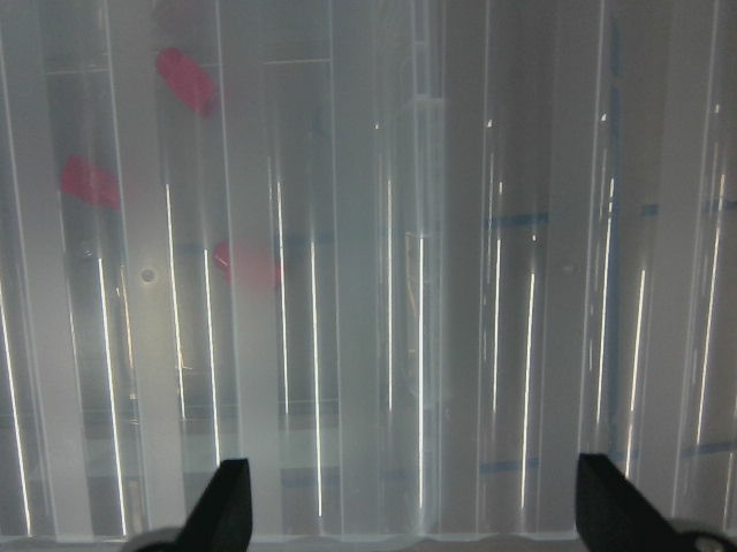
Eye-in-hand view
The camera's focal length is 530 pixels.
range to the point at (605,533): 0.13m
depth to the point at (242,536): 0.14m
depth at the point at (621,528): 0.12m
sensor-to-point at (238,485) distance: 0.13m
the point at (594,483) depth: 0.13m
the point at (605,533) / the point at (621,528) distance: 0.01m
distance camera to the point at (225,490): 0.13m
